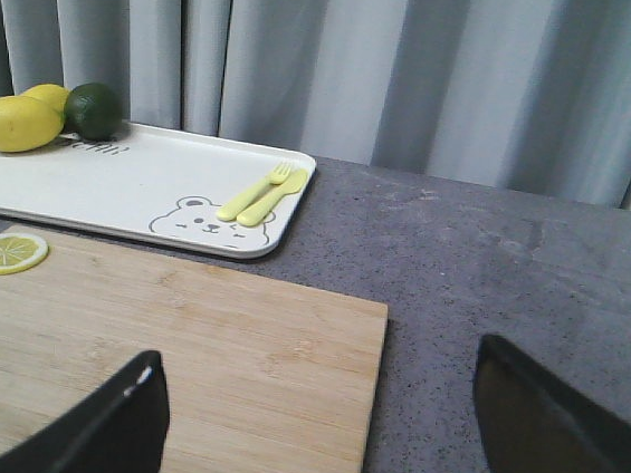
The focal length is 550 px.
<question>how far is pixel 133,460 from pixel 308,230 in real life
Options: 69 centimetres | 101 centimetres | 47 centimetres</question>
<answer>47 centimetres</answer>
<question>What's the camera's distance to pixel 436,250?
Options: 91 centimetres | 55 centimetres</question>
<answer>55 centimetres</answer>
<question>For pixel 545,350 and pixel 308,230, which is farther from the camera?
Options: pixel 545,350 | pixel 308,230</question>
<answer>pixel 308,230</answer>
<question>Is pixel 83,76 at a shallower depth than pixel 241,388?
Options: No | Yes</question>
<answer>No</answer>
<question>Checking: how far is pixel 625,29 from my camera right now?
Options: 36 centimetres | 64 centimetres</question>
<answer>64 centimetres</answer>
